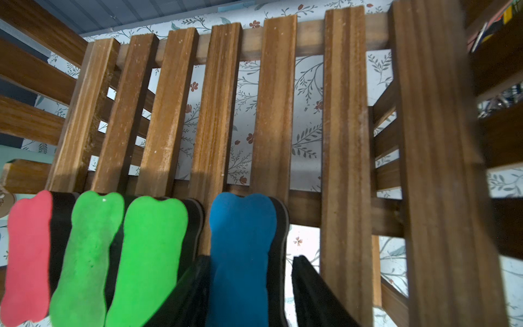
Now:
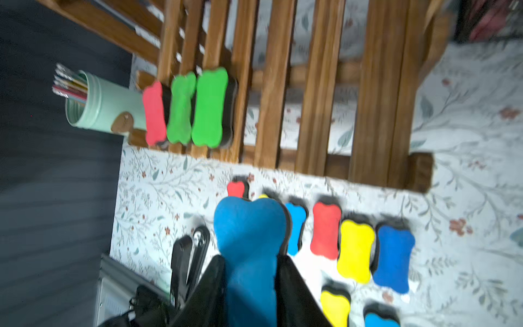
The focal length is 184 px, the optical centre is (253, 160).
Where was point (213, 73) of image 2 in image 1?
[158, 201]
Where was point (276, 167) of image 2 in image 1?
out of view
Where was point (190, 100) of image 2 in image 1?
[109, 248]
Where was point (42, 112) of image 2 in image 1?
out of view
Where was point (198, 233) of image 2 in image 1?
out of view
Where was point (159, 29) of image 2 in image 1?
[66, 92]
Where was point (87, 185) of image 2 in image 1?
out of view
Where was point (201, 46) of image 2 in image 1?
[139, 132]
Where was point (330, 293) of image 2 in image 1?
out of view
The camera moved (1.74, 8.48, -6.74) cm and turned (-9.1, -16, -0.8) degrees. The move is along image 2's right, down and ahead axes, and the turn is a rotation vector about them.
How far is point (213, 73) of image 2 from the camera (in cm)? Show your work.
Same point in image 1: (158, 201)
Lens distortion: small, but non-square pixels can throw off triangulation
Estimated depth ≈ 18.0 cm
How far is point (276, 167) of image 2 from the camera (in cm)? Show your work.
Same point in image 1: out of view, so can't triangulate
Estimated depth ≈ 16.5 cm
